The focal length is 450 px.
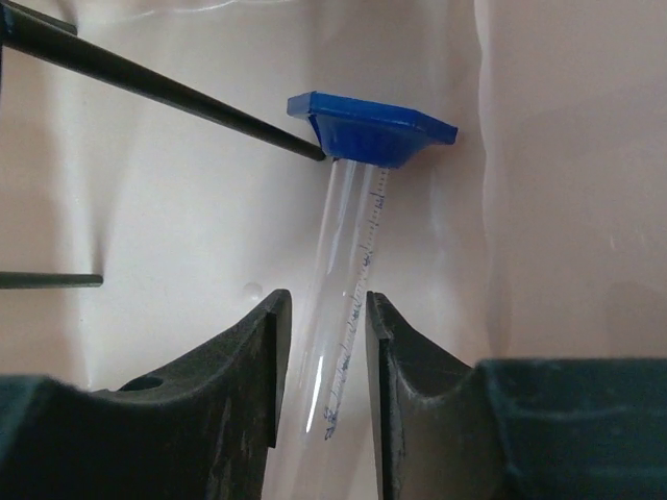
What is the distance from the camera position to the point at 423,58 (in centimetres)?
17.1

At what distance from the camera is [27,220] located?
6.83 inches

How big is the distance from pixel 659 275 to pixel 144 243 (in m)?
0.207

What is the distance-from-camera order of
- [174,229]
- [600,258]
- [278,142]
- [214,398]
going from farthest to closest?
1. [174,229]
2. [600,258]
3. [278,142]
4. [214,398]

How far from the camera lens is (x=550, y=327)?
176 millimetres

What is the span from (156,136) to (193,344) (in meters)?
0.089

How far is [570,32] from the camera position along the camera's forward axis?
16.7 cm

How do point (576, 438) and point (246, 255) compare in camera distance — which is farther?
point (246, 255)

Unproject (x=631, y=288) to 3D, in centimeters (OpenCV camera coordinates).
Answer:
(11.5, 1.5, 17.0)

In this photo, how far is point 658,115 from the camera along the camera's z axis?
165 millimetres

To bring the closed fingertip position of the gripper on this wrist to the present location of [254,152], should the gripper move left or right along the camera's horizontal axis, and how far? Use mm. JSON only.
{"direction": "left", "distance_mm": 30}

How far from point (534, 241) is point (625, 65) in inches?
2.90

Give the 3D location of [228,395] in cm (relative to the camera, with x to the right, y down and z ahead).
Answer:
(-1.8, 2.5, 7.7)

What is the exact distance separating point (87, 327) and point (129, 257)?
0.120ft

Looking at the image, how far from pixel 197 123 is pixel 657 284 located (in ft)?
0.631

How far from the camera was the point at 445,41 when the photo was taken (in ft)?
0.552

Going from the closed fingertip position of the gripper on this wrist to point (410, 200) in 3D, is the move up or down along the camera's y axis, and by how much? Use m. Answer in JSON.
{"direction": "up", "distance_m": 0.037}

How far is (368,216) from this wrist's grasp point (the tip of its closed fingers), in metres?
0.045

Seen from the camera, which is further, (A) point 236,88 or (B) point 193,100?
(A) point 236,88

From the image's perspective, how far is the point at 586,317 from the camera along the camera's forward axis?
0.569ft

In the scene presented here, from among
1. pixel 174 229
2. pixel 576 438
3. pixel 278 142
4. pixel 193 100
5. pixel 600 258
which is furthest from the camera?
pixel 174 229

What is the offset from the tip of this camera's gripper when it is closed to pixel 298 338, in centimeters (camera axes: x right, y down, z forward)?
(-1.3, 1.8, 3.8)

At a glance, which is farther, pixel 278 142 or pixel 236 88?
pixel 236 88

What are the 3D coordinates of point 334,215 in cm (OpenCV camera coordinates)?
(0.0, -1.4, 18.1)

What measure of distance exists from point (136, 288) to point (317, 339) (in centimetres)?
8.2

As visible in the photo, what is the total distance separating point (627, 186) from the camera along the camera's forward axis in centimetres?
16.9

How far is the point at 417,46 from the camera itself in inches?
6.74
